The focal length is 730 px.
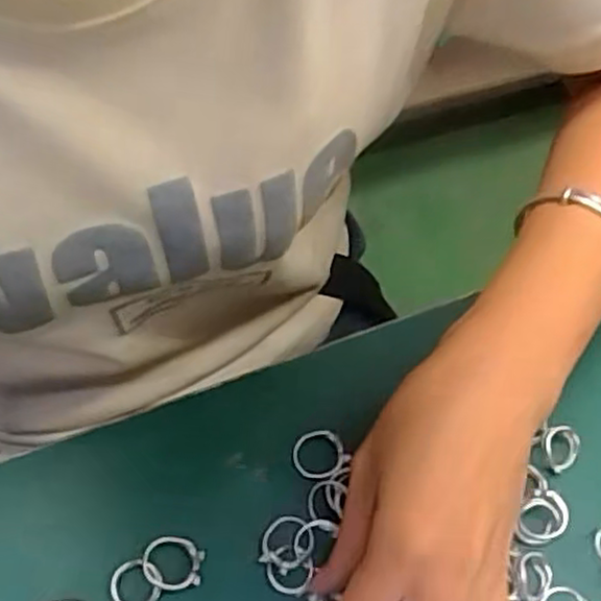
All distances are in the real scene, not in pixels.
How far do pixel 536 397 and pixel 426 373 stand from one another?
45 mm

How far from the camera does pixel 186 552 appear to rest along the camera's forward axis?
300 millimetres

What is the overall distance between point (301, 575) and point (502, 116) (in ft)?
3.721

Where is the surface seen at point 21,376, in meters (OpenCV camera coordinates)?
(-0.133, 0.036, 0.350)

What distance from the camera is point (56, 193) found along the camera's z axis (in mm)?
235

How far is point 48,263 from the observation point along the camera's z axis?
24.9cm

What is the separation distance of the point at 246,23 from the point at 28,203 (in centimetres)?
8.8

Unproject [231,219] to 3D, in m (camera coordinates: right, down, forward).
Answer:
(-0.025, -0.029, 0.264)

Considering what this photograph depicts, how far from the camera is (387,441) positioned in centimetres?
27.0

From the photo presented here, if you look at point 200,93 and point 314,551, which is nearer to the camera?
point 200,93

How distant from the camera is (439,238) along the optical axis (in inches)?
49.55

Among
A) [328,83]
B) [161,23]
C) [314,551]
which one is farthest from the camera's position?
[314,551]

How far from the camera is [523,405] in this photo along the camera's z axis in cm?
27.8

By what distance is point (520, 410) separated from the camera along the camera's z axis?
27.6 cm

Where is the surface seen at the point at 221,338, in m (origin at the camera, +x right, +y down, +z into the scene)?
(-0.042, 0.021, 0.395)

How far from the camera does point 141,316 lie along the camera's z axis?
12.42 inches

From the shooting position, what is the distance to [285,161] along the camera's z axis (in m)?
0.259

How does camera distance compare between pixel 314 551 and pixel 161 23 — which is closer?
pixel 161 23

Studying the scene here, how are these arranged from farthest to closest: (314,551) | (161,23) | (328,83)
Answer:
(314,551) > (328,83) > (161,23)

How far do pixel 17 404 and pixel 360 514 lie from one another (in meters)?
0.203

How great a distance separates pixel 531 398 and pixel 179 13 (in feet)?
0.606

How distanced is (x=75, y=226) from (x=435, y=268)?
3.438 ft
